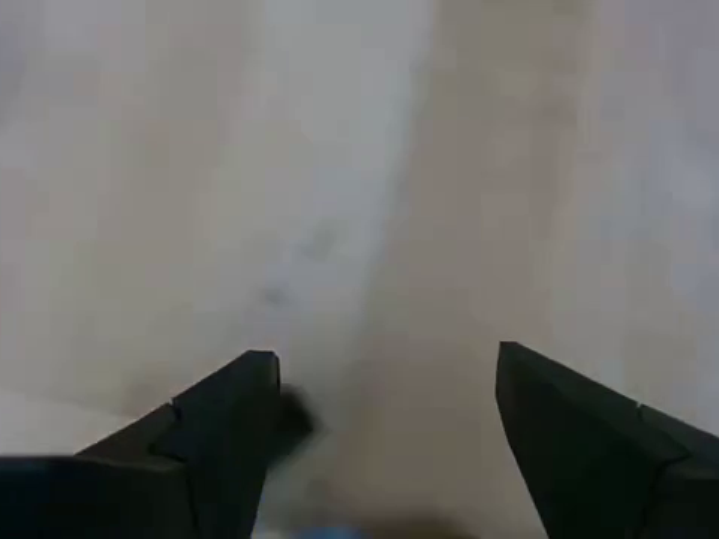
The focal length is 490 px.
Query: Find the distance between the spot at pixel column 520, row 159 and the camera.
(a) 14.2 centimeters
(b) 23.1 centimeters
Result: (a) 14.2 centimeters
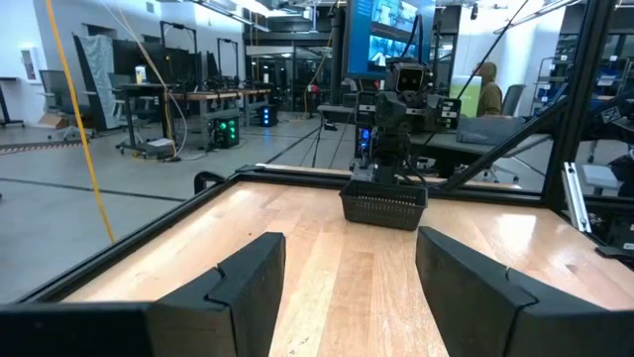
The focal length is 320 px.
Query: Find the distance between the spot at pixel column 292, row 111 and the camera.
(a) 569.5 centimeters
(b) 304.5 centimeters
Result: (a) 569.5 centimeters
